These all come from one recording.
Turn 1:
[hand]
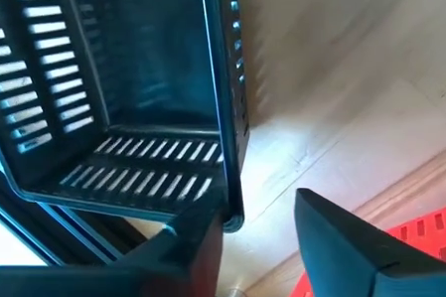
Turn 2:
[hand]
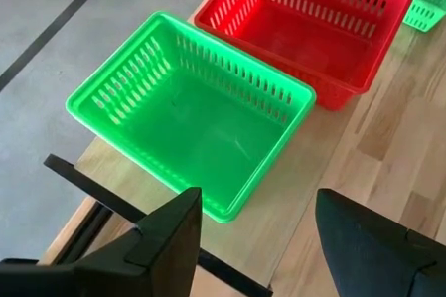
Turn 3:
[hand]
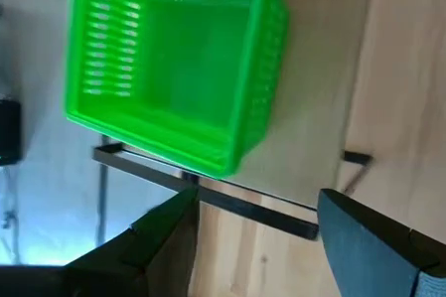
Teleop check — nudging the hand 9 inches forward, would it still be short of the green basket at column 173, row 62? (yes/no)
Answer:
no
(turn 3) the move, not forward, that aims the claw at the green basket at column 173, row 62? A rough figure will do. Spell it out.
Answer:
two inches left; one inch up
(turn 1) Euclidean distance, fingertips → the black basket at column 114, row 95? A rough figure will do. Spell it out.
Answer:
four inches
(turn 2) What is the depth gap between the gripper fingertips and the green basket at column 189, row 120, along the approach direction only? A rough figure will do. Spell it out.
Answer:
seven inches
